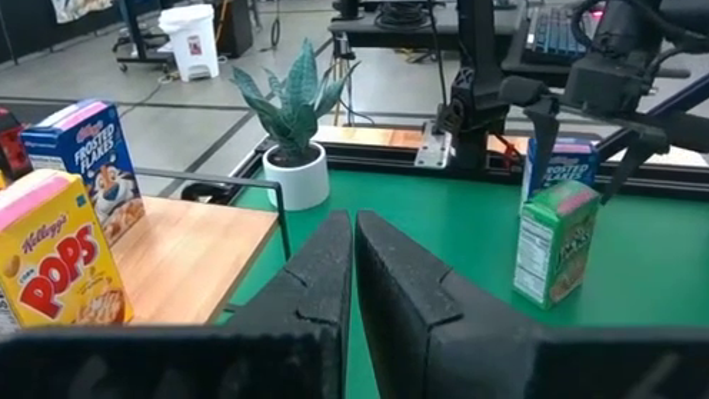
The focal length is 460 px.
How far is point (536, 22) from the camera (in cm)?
120.9
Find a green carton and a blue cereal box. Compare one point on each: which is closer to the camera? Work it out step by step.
Green carton: at (561, 209), depth ~ 45.3 cm
Blue cereal box: at (75, 145), depth ~ 38.1 cm
Depths: 38.1 < 45.3
Closer to the camera: blue cereal box
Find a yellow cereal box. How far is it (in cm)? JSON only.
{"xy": [22, 246], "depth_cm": 26.0}
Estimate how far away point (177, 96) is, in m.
3.815
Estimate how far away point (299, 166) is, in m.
0.711
